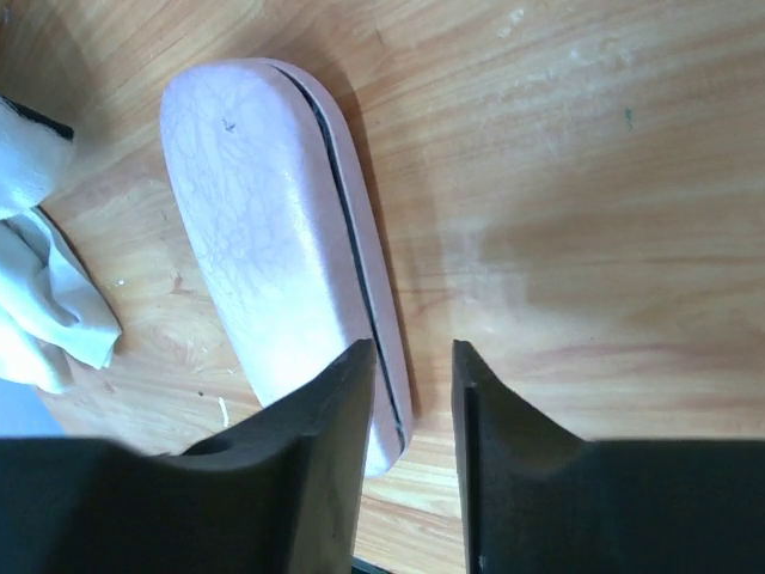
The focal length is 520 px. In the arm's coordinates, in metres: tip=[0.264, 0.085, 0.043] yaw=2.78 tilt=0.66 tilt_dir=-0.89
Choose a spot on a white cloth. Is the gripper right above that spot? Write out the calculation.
White cloth: at (24, 310)
Where the gripper would land: (463, 306)
Gap right in the picture ~ -0.323 m
Gap up in the picture ~ -0.103 m
Picture right, in the arm's axes = (cos(yaw), sin(yaw)) = (cos(2.78), sin(2.78)) = (-0.935, 0.354)
Picture up, in the arm's axes = (-sin(yaw), cos(yaw)) = (-0.354, -0.935)
Move = gap right * picture right + gap up * picture up = -0.323 * (-0.935, 0.354) + (-0.103) * (-0.354, -0.935) = (0.338, -0.018) m
Goal = tip + move = (0.264, 0.085) + (0.338, -0.018) = (0.602, 0.067) m
Length of the move = sqrt(0.338**2 + (-0.018)**2) = 0.338 m
Lined up (within 0.02 m)? 0.338 >= 0.02, so no
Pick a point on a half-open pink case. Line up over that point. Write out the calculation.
Half-open pink case: at (267, 178)
Where the gripper would land: (463, 306)
Gap right in the picture ~ -0.041 m
Gap up in the picture ~ 0.046 m
Picture right, in the arm's axes = (cos(yaw), sin(yaw)) = (cos(2.78), sin(2.78)) = (-0.935, 0.354)
Picture up, in the arm's axes = (-sin(yaw), cos(yaw)) = (-0.354, -0.935)
Move = gap right * picture right + gap up * picture up = -0.041 * (-0.935, 0.354) + 0.046 * (-0.354, -0.935) = (0.022, -0.058) m
Goal = tip + move = (0.264, 0.085) + (0.022, -0.058) = (0.286, 0.027) m
Length of the move = sqrt(0.022**2 + (-0.058)**2) = 0.062 m
Lined up to begin with (within 0.02 m)? 0.062 >= 0.02, so no
